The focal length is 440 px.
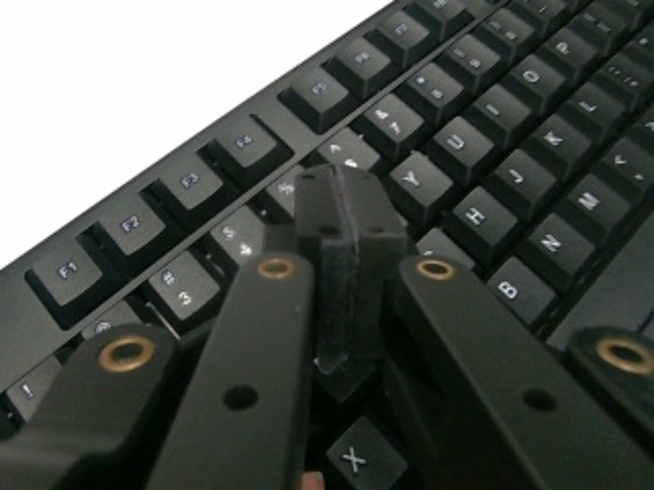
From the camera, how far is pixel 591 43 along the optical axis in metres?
0.15

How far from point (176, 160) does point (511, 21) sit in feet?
0.39

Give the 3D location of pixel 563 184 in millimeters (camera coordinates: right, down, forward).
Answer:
(68, -17, 131)

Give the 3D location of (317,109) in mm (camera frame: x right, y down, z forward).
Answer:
(-3, -40, 129)

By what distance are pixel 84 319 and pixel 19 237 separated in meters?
0.05

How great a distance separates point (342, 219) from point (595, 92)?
10.5 cm

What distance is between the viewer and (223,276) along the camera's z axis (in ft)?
0.36

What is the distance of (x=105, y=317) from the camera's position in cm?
10.1

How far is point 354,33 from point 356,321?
0.334ft

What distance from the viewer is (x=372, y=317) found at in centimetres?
8.8

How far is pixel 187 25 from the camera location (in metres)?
0.17

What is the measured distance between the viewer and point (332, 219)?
0.288ft

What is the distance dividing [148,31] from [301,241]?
0.13 meters

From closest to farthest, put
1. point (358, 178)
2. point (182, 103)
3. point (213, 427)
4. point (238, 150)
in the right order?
point (213, 427), point (358, 178), point (238, 150), point (182, 103)

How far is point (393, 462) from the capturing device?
0.10 metres

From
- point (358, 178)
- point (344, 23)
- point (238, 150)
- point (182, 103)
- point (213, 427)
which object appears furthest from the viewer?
point (344, 23)

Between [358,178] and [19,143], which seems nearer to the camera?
[358,178]

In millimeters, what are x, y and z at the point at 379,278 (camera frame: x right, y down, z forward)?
(10, 6, 85)

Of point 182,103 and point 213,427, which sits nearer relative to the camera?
point 213,427

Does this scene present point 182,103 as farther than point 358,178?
Yes

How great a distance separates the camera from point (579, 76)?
0.480 feet

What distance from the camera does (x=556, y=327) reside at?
11.3 cm

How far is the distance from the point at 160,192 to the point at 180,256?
2.1 cm
